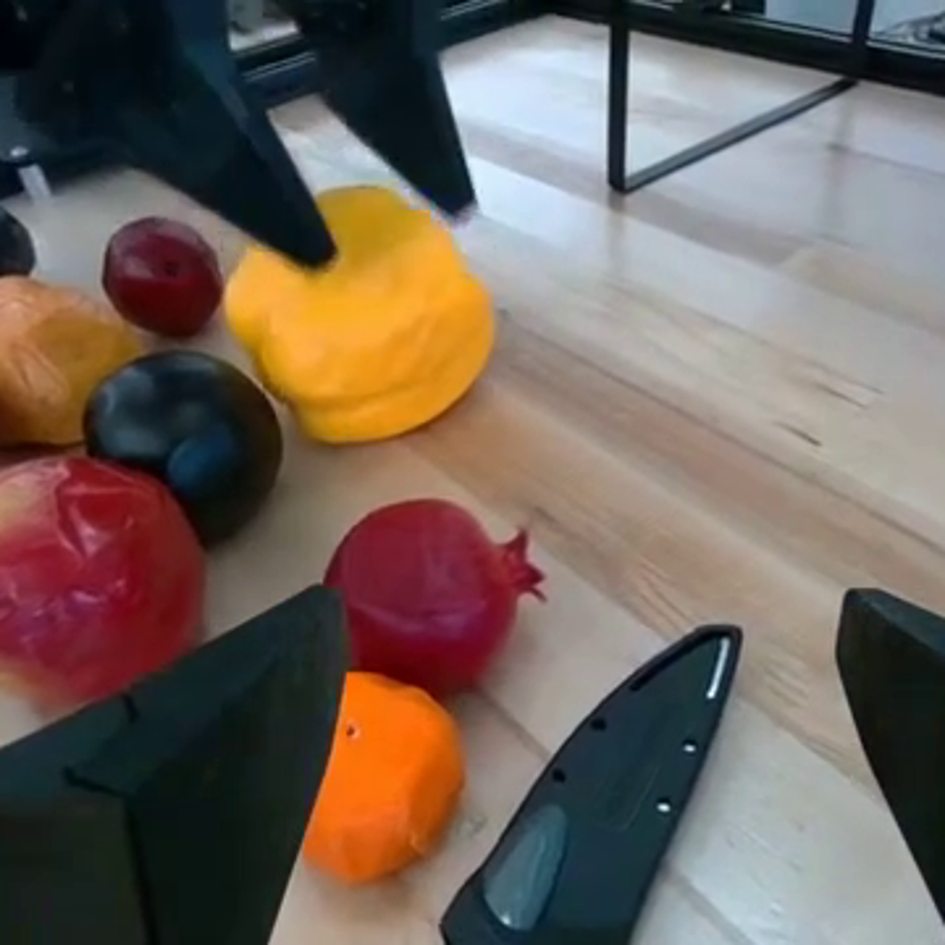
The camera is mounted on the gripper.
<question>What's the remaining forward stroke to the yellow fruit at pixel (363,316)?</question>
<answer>6.3 in.</answer>
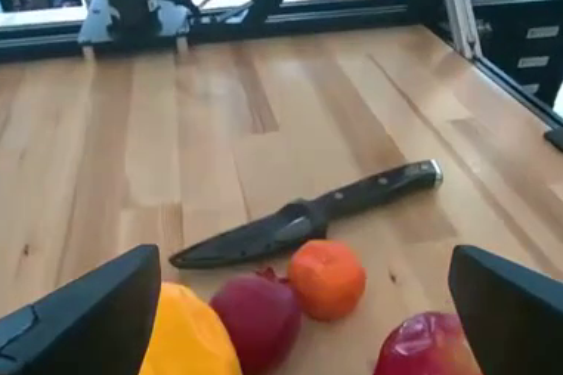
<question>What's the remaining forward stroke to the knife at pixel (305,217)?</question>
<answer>7.2 in.</answer>
